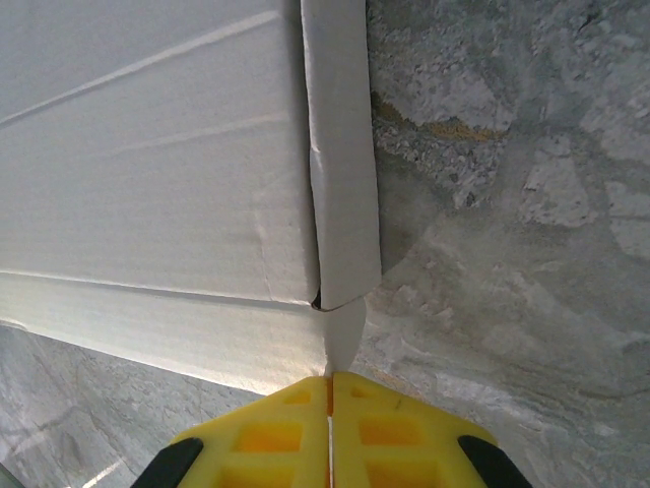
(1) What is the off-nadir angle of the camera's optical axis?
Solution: 34°
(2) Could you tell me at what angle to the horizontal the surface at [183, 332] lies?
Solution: 3°
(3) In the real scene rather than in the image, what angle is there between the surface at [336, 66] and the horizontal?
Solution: 89°
